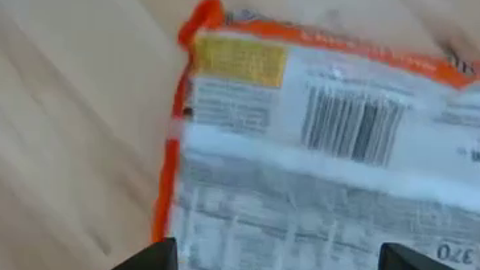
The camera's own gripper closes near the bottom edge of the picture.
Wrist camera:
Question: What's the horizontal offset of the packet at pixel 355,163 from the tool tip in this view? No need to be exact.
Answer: 1 inch right

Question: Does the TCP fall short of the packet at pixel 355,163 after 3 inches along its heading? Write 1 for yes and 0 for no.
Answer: 0

